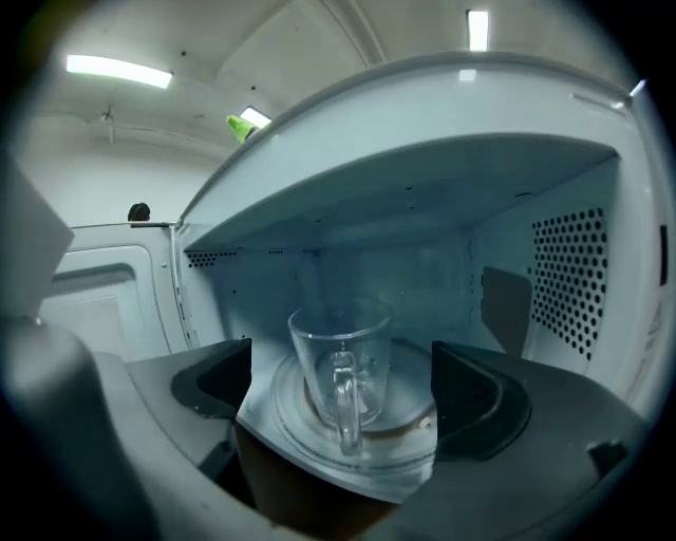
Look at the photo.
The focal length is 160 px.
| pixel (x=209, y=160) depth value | 2161 mm. |
